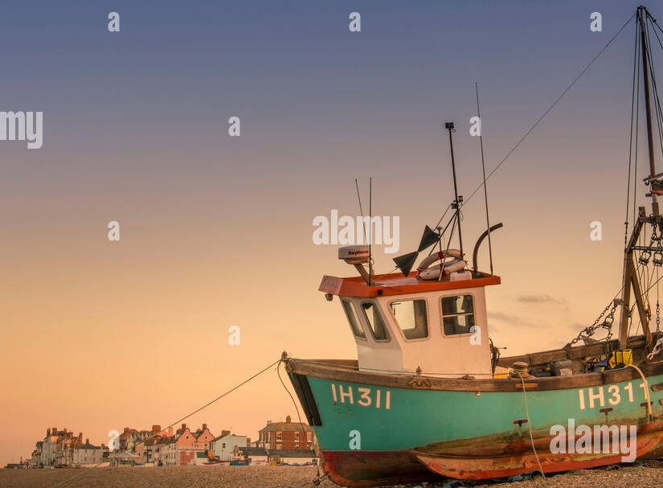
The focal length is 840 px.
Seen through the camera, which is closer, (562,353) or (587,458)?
(587,458)

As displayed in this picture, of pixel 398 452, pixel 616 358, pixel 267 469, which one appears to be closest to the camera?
pixel 398 452

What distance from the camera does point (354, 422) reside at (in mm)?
18536

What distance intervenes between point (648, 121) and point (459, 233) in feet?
29.3

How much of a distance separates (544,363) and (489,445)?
701 cm

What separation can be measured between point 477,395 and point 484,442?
107 centimetres

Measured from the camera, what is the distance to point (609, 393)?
20.8 m

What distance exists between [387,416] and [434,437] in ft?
3.78

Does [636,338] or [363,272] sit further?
[636,338]

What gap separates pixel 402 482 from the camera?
62.3ft

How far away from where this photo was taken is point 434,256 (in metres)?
20.7

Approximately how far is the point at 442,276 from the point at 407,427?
388 centimetres

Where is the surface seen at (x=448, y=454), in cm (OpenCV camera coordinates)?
(262, 471, 1853)

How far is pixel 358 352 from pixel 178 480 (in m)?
12.1

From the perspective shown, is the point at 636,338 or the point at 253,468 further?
the point at 253,468

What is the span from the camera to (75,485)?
3074 cm

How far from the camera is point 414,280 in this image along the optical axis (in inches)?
797

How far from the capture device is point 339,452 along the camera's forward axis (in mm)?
18991

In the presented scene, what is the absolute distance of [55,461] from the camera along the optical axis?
69.9m

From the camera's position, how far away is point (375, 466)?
18.7 meters

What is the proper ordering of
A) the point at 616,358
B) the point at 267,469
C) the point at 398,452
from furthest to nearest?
the point at 267,469, the point at 616,358, the point at 398,452

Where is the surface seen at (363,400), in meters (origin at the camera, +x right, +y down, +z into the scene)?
(0.71, 3.47, 18.41)

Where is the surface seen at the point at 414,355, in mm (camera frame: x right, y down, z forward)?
(1943, 2622, 19521)
